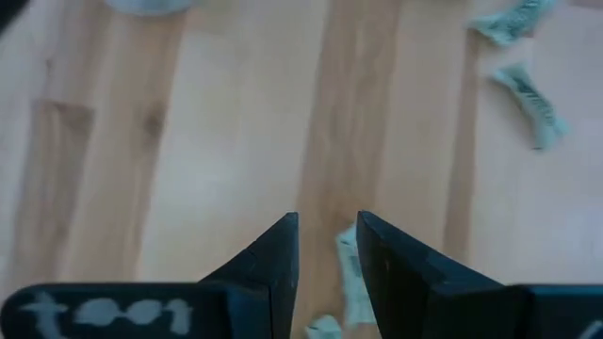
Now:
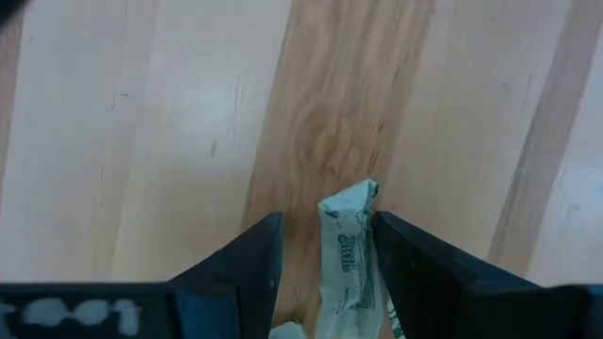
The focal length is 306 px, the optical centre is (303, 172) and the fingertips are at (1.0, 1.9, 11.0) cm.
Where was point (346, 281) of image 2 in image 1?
[359, 283]
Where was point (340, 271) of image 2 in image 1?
[355, 277]
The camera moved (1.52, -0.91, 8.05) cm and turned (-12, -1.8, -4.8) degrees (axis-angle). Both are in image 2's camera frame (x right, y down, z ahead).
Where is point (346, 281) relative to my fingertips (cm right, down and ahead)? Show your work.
Same point in image 1: (359, 283)
Lens distortion: small
Corrected for the turn = (359, 283) rotated by (12, 1.8, 4.8) degrees = (359, 220)
Parallax in y = 220 - 281 = -61 px
Pixels from centre = 220 - 172 = 48 px
Depth = (focal length * move down - pixels from centre * move ahead) / parallax = (306 * (-0.91) - 48 * 8.05) / (-61) = (-278.46 - 386.4) / (-61) = -664.86 / (-61) = 10.9 cm
Right of the camera = (x - centre x) * depth / focal length = (346 - 303) * 10.9 / 306 = 1.5 cm
Down from the camera = (y - centre y) * depth / focal length = (281 - 172) * 10.9 / 306 = 3.9 cm
Offset = (right, down, depth) - fingertips = (1.5, 3.9, 10.9) - (1.0, 1.9, 11.0) = (0.5, 2.0, -0.1) cm
Is that point where the fingertips would close? no
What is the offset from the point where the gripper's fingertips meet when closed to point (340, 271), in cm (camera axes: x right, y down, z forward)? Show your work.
Same point in image 1: (355, 277)
Lens distortion: small
Corrected for the turn = (355, 277) rotated by (12, 1.8, 4.8) degrees = (356, 214)
Parallax in y = 214 - 271 = -57 px
Pixels from centre = 214 - 172 = 42 px
Depth = (focal length * move down - pixels from centre * move ahead) / parallax = (306 * (-0.91) - 42 * 8.05) / (-57) = (-278.46 - 338.1) / (-57) = -616.56 / (-57) = 10.8 cm
Right of the camera = (x - centre x) * depth / focal length = (340 - 303) * 10.8 / 306 = 1.3 cm
Down from the camera = (y - centre y) * depth / focal length = (271 - 172) * 10.8 / 306 = 3.5 cm
Offset = (right, down, depth) - fingertips = (1.3, 3.5, 10.8) - (1.0, 1.9, 11.0) = (0.3, 1.6, -0.2) cm
Is that point where the fingertips would close? maybe
